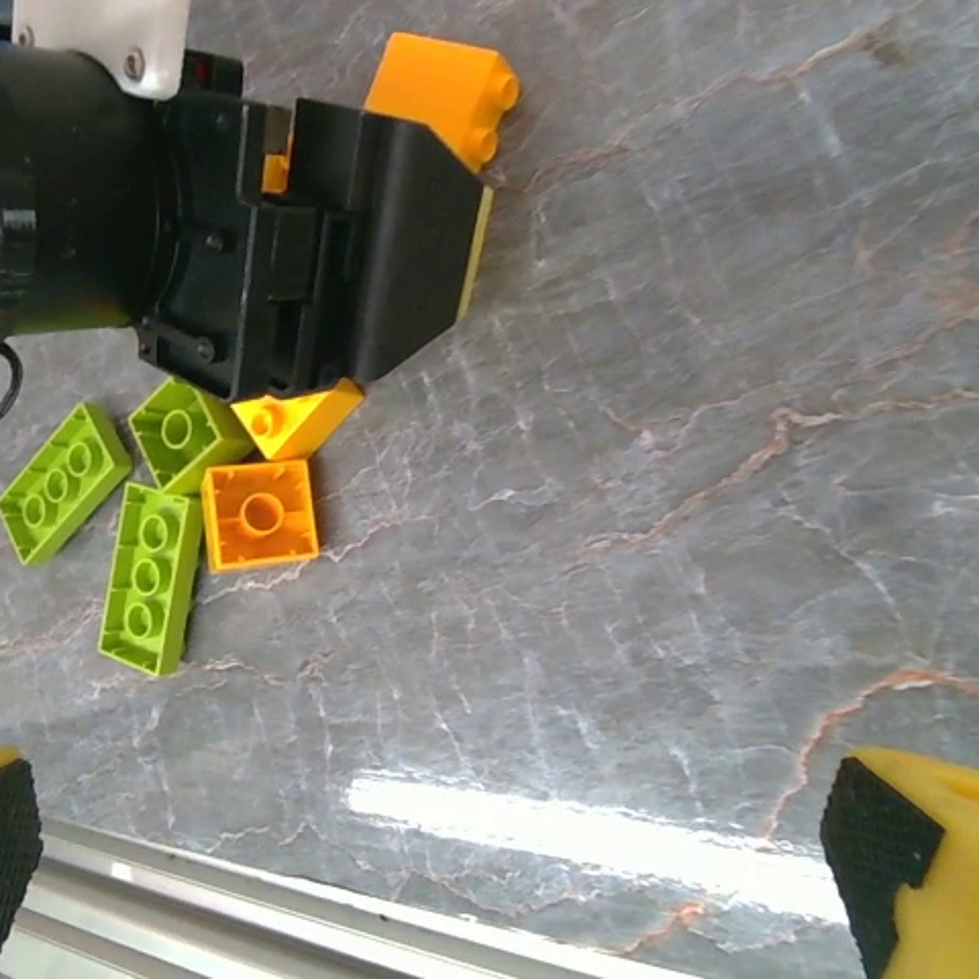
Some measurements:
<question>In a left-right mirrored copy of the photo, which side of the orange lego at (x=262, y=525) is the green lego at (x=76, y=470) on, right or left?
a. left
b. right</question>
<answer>b</answer>
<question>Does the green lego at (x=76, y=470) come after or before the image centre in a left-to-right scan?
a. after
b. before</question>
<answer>b</answer>
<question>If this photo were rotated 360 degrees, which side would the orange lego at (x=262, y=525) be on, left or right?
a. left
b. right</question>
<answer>a</answer>
